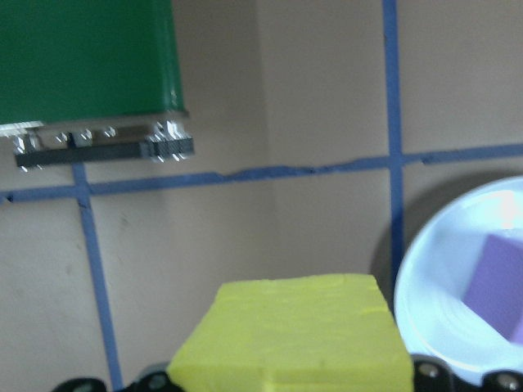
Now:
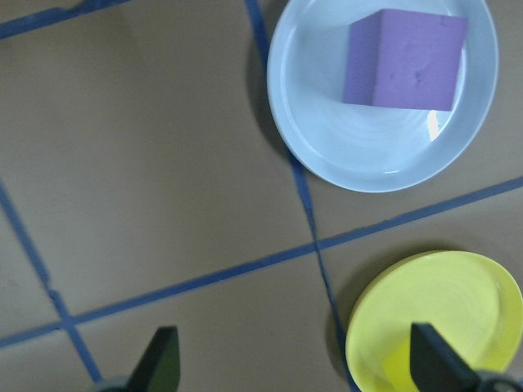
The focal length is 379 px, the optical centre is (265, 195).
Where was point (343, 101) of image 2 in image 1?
[463, 301]
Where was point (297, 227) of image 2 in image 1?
out of view
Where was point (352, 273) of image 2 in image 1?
out of view
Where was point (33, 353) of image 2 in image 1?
out of view
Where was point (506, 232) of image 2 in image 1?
out of view
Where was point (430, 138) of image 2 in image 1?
out of view
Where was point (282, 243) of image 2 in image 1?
out of view
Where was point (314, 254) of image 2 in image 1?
out of view
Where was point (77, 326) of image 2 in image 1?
out of view
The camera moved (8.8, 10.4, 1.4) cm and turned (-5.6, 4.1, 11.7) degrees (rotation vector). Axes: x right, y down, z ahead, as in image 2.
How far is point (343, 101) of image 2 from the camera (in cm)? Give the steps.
In image 1: (463, 301)
Lens distortion: small
Without the rotation = (463, 301) rotated by (5.6, -4.1, -11.7) degrees = (439, 222)
Shift in y = 222 − 101 = 121 px
Pixels from centre = 222 − 195 = 27 px
Depth = (focal length × move down − pixels from centre × move ahead) / shift = (379 × 10.4 − 27 × 1.4) / 121 = (3941.6 − 37.8) / 121 = 3903.8 / 121 = 32.3 cm
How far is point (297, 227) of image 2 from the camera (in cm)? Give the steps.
In image 1: out of view, so can't triangulate
Depth by eye ≈ 35.7 cm
